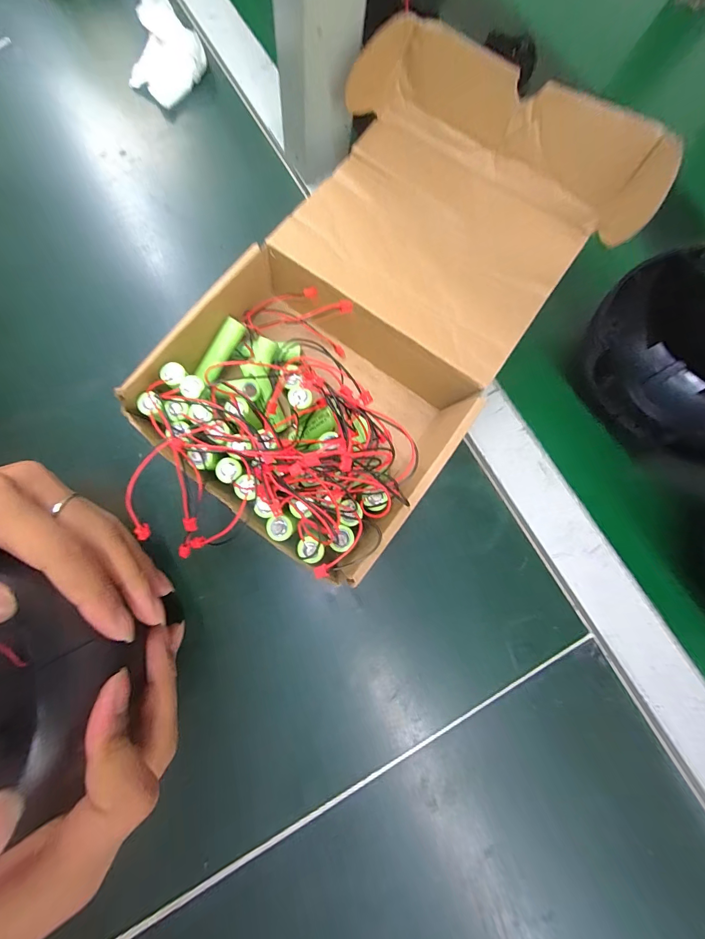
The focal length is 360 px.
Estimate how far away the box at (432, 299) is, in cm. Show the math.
Edges: (551, 83), (230, 522)
True size ≈ 34.2 cm
Size in pixels = √((551 - 230)² + (522 - 83)²) = 544 px
Depth = focal length × true size / size in pixels = 360 × 34.2 / 544 = 22.6 cm
